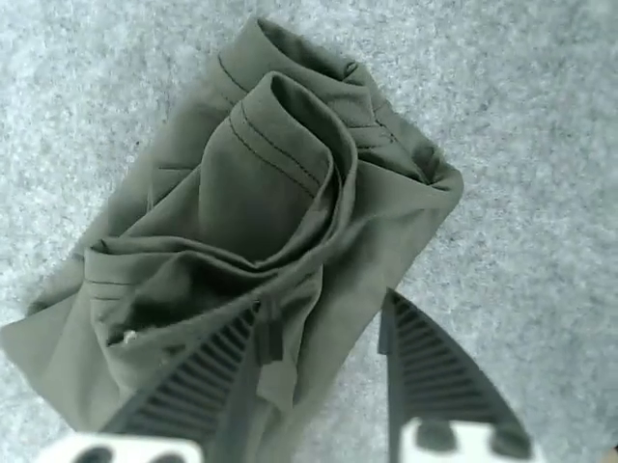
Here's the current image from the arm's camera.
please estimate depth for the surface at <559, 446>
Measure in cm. Maybe 18.9 centimeters.
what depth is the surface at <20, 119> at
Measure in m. It's about 0.195 meters away.
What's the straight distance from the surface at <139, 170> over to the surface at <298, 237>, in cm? Looks like 7.6 centimeters.
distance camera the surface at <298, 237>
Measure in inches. That's 5.9 inches.
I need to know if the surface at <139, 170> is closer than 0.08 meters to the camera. nope
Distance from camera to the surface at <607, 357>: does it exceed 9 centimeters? yep
